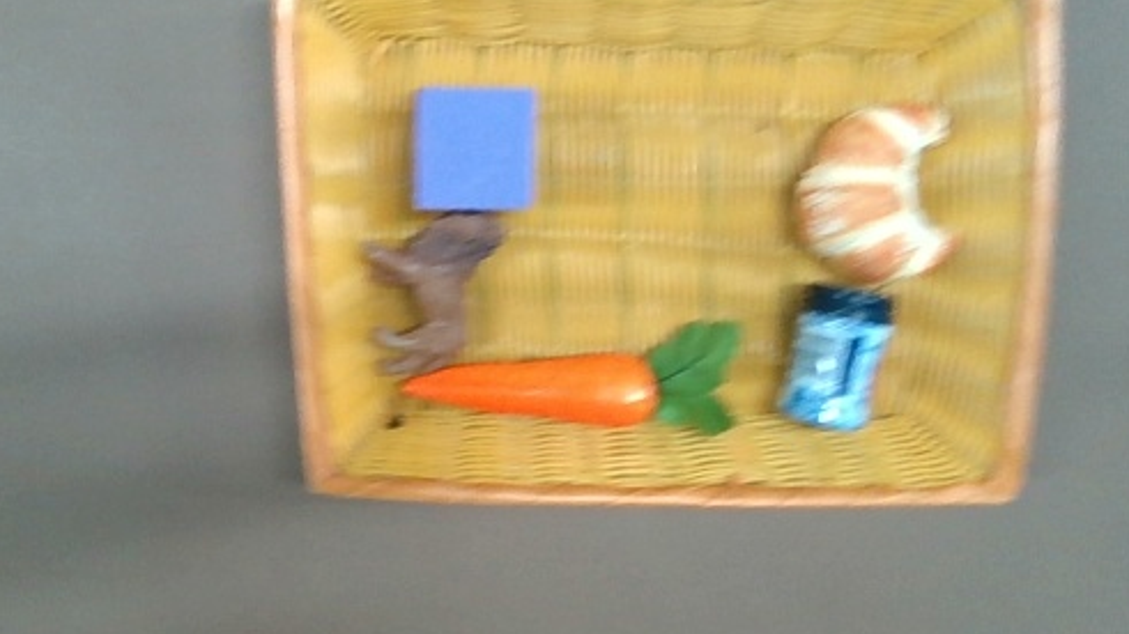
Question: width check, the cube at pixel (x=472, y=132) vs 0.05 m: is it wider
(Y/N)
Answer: Y

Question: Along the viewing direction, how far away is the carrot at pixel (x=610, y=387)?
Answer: Around 0.512 m

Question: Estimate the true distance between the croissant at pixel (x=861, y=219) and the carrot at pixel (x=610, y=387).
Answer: Around 0.164 m

